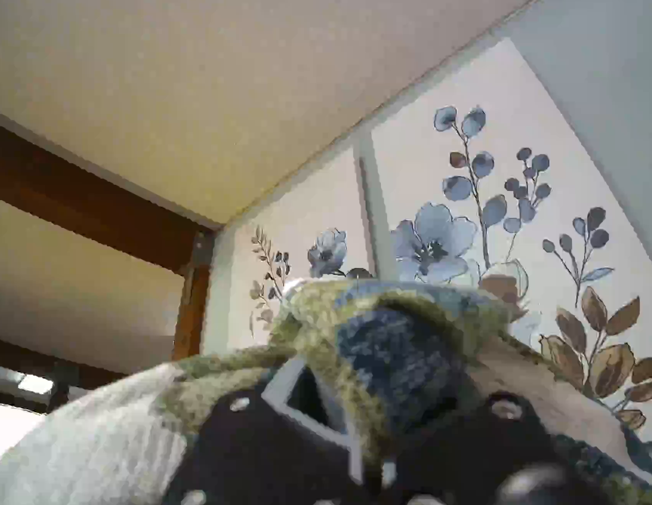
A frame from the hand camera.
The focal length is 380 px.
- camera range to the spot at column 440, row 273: 1016 millimeters
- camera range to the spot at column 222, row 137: 1696 millimeters
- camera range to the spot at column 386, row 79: 1457 millimeters
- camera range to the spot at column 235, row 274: 1817 millimeters
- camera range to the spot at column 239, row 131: 1675 millimeters
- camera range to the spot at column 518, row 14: 1167 millimeters
